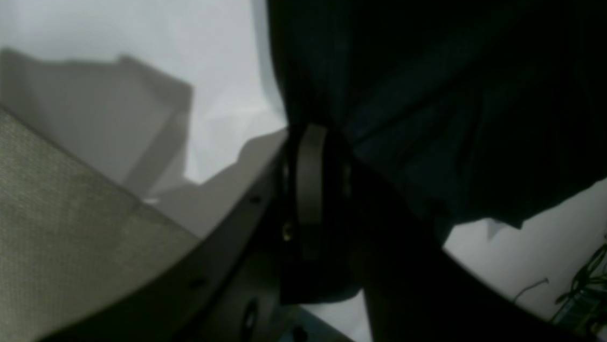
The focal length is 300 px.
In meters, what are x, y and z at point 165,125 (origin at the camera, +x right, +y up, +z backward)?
(-0.049, 0.016, -0.109)

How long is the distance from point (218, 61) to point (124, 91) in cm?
3.2

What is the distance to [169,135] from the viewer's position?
0.11 m

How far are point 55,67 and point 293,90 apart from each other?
0.07 meters

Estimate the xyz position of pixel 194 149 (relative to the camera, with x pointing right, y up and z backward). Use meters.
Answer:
(-0.042, 0.008, -0.117)

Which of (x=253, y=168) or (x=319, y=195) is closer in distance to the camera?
(x=319, y=195)

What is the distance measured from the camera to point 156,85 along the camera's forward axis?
0.336ft

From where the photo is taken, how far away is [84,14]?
0.09 metres

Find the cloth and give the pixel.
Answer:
[457,118]

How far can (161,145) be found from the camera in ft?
0.37

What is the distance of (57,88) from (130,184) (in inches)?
1.48

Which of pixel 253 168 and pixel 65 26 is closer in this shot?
pixel 65 26

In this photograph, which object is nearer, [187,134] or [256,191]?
[256,191]

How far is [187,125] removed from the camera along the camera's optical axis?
112 mm

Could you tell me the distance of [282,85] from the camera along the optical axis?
115mm

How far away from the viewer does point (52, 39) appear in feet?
0.29

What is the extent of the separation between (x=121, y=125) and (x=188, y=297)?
0.08 meters

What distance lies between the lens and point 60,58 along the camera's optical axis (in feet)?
0.30
